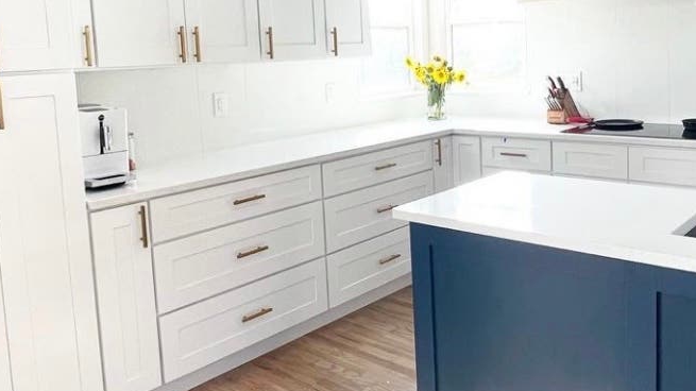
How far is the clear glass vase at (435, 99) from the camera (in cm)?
443.4
